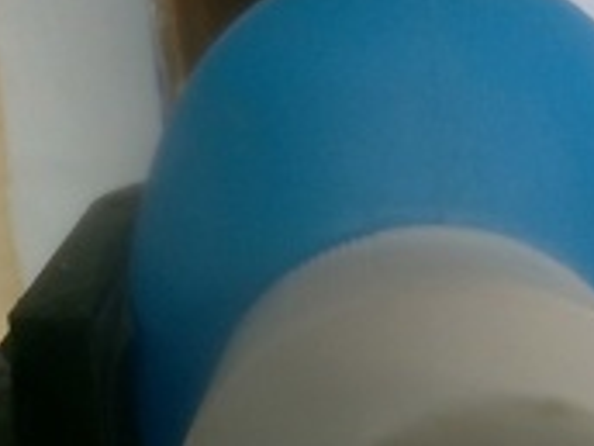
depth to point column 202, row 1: 22.6 centimetres
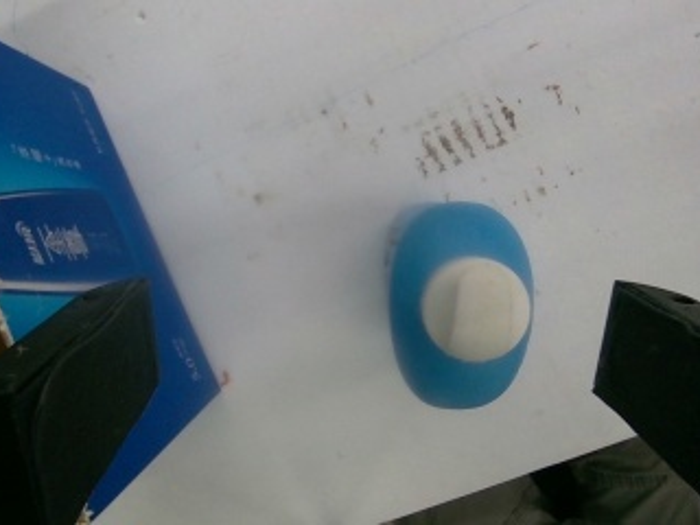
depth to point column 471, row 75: 32.4 centimetres
